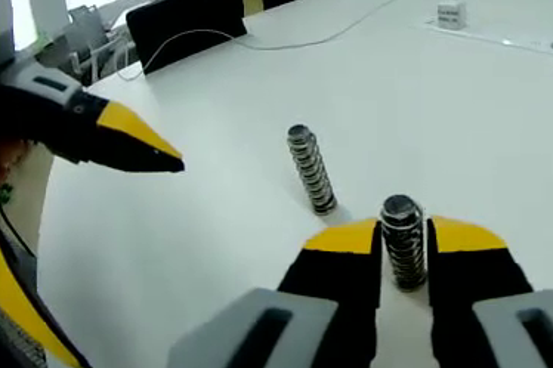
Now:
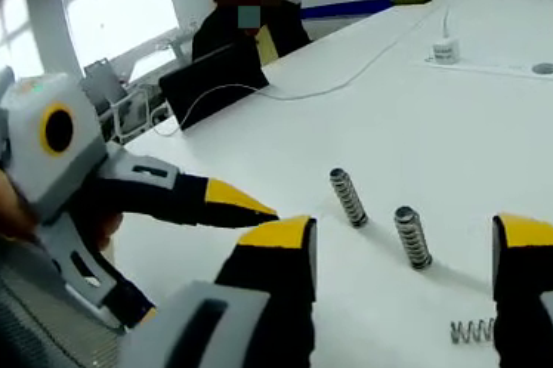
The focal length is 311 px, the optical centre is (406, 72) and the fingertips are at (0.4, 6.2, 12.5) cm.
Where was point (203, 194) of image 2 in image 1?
[97, 116]
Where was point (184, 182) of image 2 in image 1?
[82, 101]
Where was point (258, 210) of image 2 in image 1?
[158, 148]
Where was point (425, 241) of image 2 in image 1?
[422, 254]
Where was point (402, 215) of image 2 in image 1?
[395, 209]
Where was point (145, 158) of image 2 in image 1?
[51, 71]
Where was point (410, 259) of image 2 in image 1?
[396, 276]
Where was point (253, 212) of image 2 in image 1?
[152, 149]
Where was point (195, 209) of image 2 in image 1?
[88, 137]
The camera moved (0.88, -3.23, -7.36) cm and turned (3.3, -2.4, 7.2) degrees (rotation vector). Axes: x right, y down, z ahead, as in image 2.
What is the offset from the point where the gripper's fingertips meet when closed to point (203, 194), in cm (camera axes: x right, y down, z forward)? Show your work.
In image 1: (97, 116)
Lens distortion: too large to triangulate
Depth by eye ≈ 14.5 cm
Right of the camera ≈ -12.0 cm
Down from the camera ≈ 7.2 cm
Offset = (right, down, depth) − fingertips = (-12.0, 7.2, 14.5) − (0.4, 6.2, 12.5) = (-12.4, 1.0, 2.0) cm
Between the fingers? no
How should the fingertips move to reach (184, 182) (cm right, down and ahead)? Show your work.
In image 1: (82, 101)
Lens distortion: too large to triangulate
Depth by eye ≈ 14.7 cm
Right of the camera ≈ -13.7 cm
Down from the camera ≈ 6.8 cm
Offset = (right, down, depth) − fingertips = (-13.7, 6.8, 14.7) − (0.4, 6.2, 12.5) = (-14.1, 0.6, 2.2) cm
Between the fingers? no
